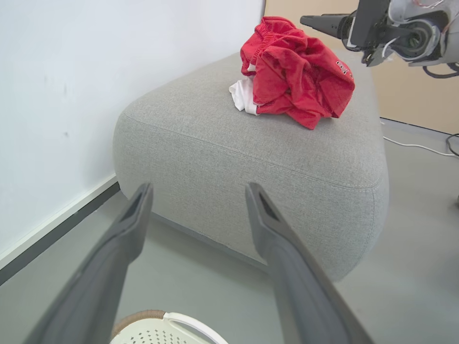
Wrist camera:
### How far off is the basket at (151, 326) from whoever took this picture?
Close to 35.9 cm.

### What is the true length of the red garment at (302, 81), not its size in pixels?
close to 21.2 cm

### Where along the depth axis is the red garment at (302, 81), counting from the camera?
Depth: 37.7 cm.

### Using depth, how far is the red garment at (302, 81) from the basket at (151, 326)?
Roughly 46.7 cm in a straight line.

